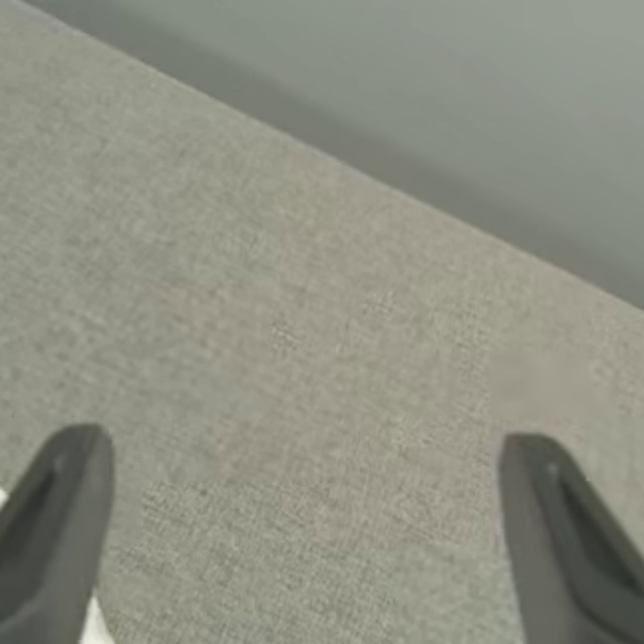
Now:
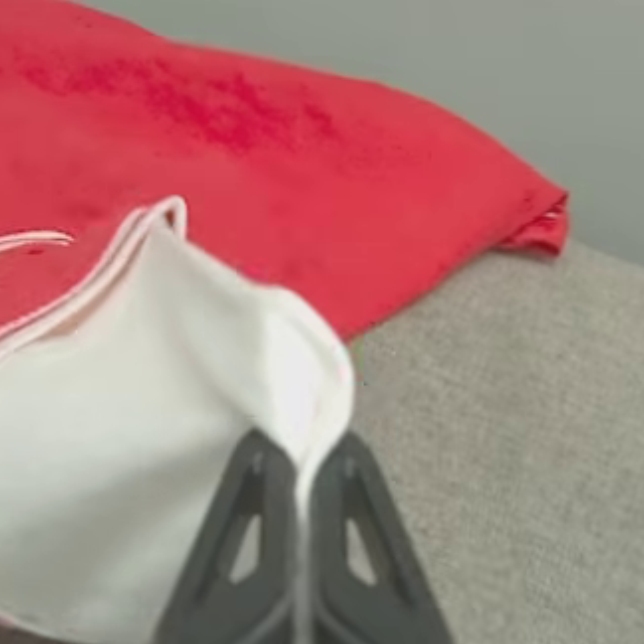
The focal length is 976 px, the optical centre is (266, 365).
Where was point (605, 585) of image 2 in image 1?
[199, 543]
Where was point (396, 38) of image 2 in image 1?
out of view
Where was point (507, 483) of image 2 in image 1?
[128, 439]
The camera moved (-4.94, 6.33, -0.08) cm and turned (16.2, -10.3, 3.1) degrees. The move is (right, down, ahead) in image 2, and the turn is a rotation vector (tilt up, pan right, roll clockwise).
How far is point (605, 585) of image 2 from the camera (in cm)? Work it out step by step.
Match in image 1: (199, 543)
Lens distortion: small
Corrected for the turn = (199, 543) rotated by (-16.2, 10.3, -3.1) degrees = (397, 854)
Disparity in y = 854 - 585 = 269 px
Pixels from centre = 854 - 365 = 489 px
Depth = (focal length * move down - pixels from centre * move ahead) / disparity = (976 * 6.33 - 489 * (-0.08)) / 269 = (6178.08 - (-39.12)) / 269 = 6217.2 / 269 = 23.1 cm
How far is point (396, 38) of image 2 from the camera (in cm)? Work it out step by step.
Match in image 1: out of view, so can't triangulate
Depth ~ 52.8 cm
